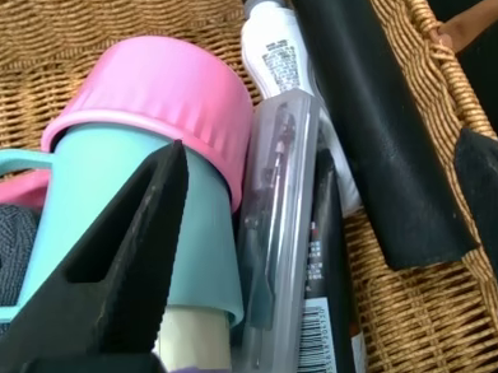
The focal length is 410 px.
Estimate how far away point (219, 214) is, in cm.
16.0
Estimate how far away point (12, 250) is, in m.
0.151
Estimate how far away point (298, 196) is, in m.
0.176
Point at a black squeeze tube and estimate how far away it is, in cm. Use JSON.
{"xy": [415, 215], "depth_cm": 17.1}
